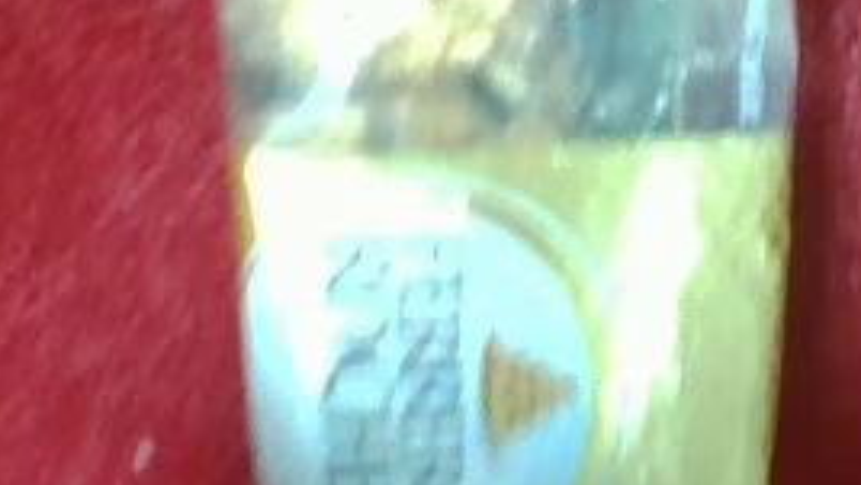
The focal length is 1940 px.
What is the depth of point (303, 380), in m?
0.16
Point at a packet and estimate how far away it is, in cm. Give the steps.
Position in the image: (505, 14)
Endpoints: (246, 324), (776, 342)
Size in pixels = sqrt((776 - 246)**2 + (342 - 324)**2) = 530 px
True size ~ 4.5 cm
Depth = focal length * true size / size in pixels = 1940 * 4.5 / 530 = 16.5 cm
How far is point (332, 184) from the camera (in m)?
0.16
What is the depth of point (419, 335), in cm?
16.1
